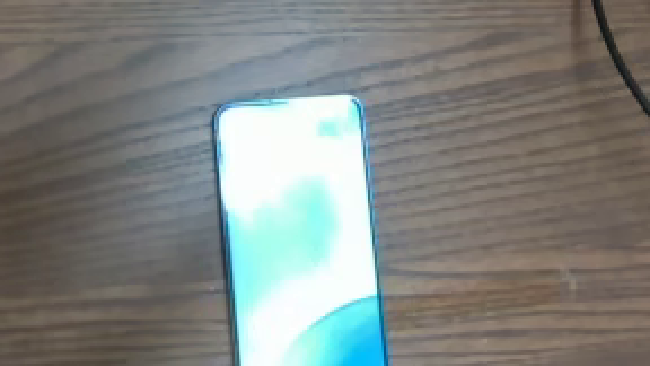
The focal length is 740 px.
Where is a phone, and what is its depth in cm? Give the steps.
Position in the image: (294, 166)
Endpoints: (226, 268), (376, 253)
Apparent size = √((376 − 226)² + (268 − 253)²) = 151 px
Physical size ≈ 7.6 cm
Distance = focal length × physical size / apparent size = 740 × 7.6 / 151 = 37.2 cm
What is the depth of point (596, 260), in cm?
39.9
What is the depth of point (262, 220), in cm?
36.1
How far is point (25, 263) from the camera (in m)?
0.35
